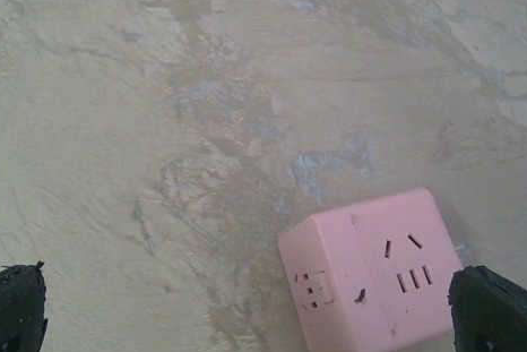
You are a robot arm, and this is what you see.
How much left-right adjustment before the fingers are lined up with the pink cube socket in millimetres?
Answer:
Right 51mm.
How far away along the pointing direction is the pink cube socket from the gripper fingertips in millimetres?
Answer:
69mm.
